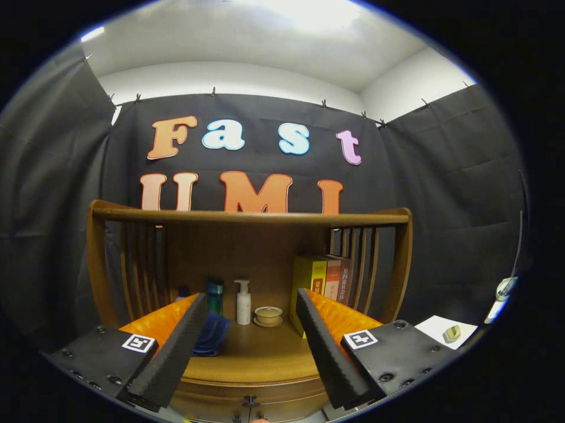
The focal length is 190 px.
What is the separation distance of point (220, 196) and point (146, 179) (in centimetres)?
41.9

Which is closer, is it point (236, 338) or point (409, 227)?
point (409, 227)

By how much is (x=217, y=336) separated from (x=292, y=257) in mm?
371

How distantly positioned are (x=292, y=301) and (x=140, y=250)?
1.677 feet

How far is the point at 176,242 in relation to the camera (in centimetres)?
54.8

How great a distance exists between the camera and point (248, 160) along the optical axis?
97.1 centimetres

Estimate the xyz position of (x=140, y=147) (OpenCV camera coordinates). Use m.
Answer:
(-0.770, -0.434, 0.804)

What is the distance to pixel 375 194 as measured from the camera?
3.898ft

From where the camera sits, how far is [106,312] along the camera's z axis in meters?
0.171

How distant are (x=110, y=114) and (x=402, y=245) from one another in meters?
1.582

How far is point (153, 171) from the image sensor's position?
0.816 meters

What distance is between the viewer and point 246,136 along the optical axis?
3.261ft

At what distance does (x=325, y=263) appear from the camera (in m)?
0.468

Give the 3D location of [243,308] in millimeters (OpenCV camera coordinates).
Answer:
(-113, 354, 529)

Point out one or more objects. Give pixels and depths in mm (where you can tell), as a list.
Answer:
- dark teal bottle [215, 295]: 515 mm
- saucer [268, 324]: 503 mm
- blue cloth [212, 335]: 351 mm
- white pump bottle [243, 302]: 532 mm
- small dark knob [250, 402]

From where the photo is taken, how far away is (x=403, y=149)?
1.231 meters

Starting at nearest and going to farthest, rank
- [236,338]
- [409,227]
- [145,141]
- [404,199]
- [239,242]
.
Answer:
1. [409,227]
2. [236,338]
3. [239,242]
4. [145,141]
5. [404,199]

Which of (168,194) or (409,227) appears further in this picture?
(168,194)
